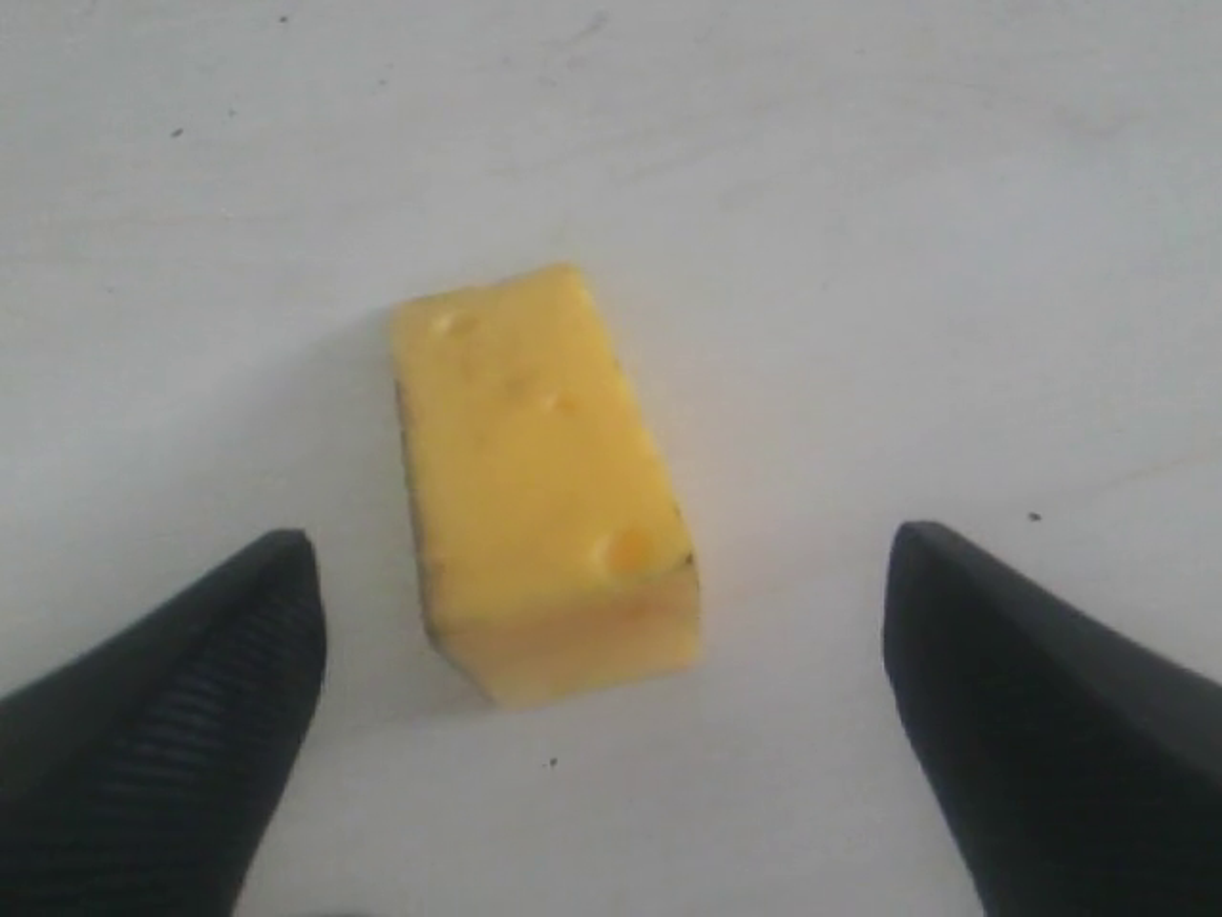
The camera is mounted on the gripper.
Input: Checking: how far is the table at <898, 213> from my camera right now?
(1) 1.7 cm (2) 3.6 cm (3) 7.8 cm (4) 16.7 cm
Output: (4)
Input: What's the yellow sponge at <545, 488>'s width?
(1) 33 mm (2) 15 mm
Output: (1)
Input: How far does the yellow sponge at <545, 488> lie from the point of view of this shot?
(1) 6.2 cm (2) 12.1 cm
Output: (2)
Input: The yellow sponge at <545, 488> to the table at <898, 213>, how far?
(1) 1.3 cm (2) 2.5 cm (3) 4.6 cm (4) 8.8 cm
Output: (4)
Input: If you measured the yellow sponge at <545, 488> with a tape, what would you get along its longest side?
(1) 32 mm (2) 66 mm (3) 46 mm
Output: (2)
